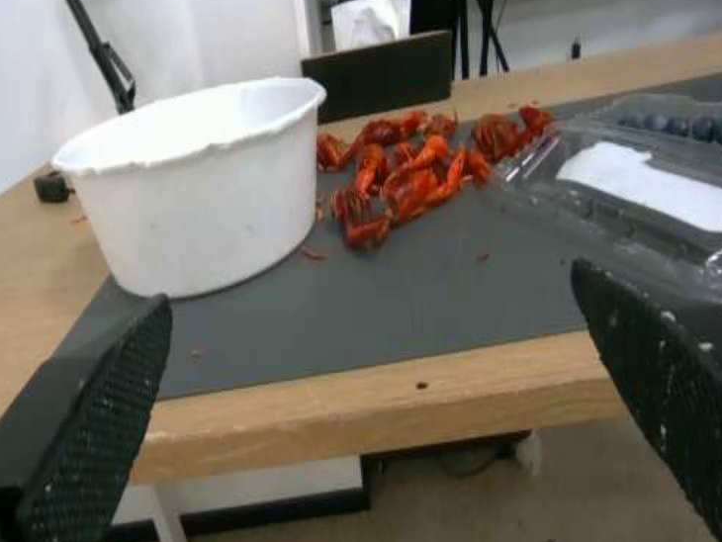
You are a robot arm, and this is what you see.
how far away is the point at (305, 359) from the camera in this shot
Report lengths in centimeters. Return JSON. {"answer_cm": 29.3}
how far away is the point at (626, 138) from the camera in this shot
Report lengths in centimeters. Return JSON. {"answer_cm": 40.3}
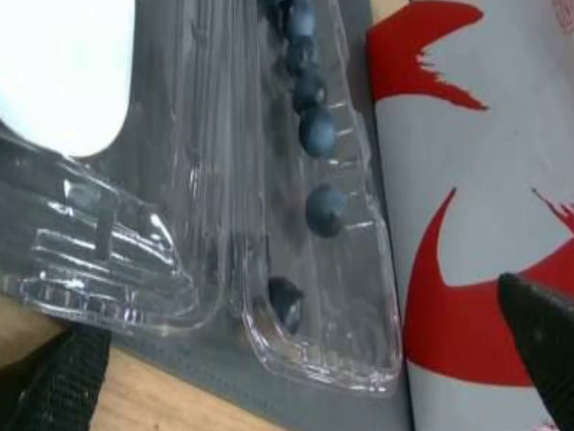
how far away is the point at (361, 408) from the camera in this shot
Report lengths in centimeters. Return JSON. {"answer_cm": 23.3}
how far away is the point at (191, 172) from the camera in this shot
Report lengths in centimeters. Return JSON. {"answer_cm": 15.3}
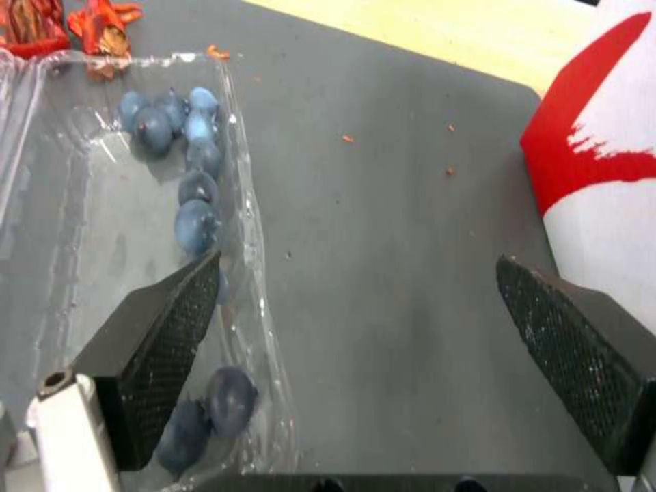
how far away is the point at (646, 119) from the camera in this shot
Report lengths in centimeters. Return JSON. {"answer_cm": 14.1}
how far away is the point at (541, 145) from the camera in this shot
Report lengths in centimeters. Return JSON. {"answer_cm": 22.6}
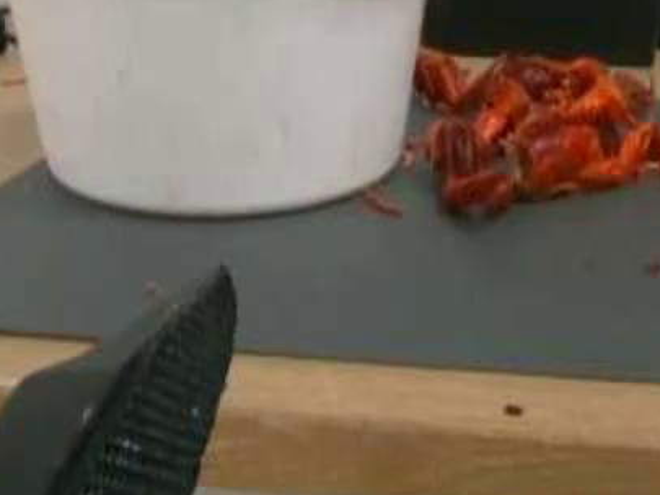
how far away is the point at (356, 284) from the camera in this shot
Report lengths in centimeters. Return JSON. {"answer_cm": 32.8}
how far away is the point at (574, 438) from the camera in this shot
Report lengths in centimeters. Return JSON. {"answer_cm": 23.4}
